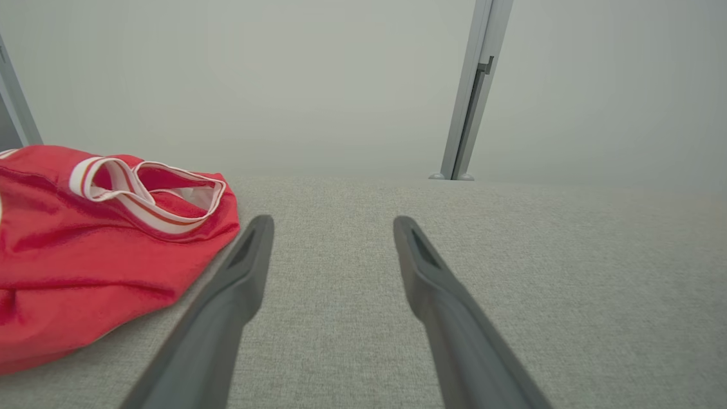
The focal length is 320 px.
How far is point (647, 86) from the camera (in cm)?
63.5
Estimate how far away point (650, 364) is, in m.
0.203
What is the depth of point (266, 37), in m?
0.623
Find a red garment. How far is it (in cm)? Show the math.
Position in the image: (79, 236)
Endpoints: (85, 152), (85, 344)
Apparent span = 344 - 152 = 192 px
Physical span ≈ 12.9 cm
Distance from the camera = focal length × physical span / apparent span = 320 × 12.9 / 192 = 21.5 cm
